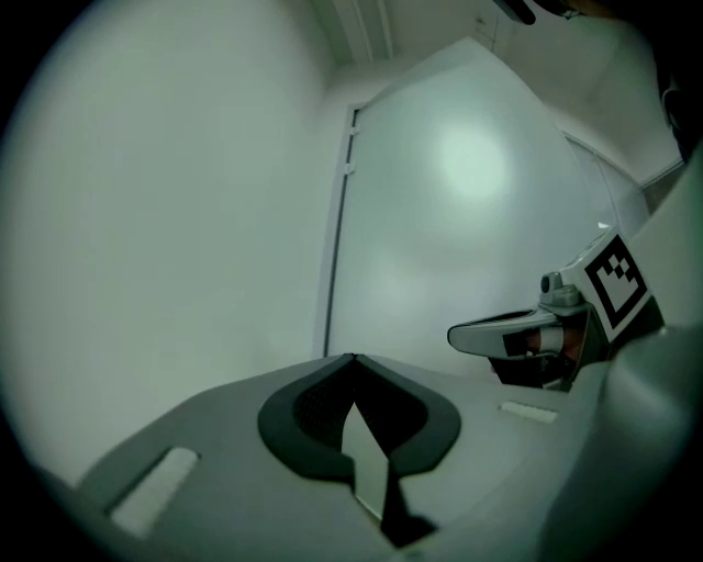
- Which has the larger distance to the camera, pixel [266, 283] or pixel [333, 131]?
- Pixel [333, 131]
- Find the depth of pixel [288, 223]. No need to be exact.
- 63 centimeters
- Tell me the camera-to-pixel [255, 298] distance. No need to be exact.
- 54 centimeters
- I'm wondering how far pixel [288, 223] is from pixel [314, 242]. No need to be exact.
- 15 centimeters
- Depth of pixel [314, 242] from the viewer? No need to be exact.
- 74 centimeters
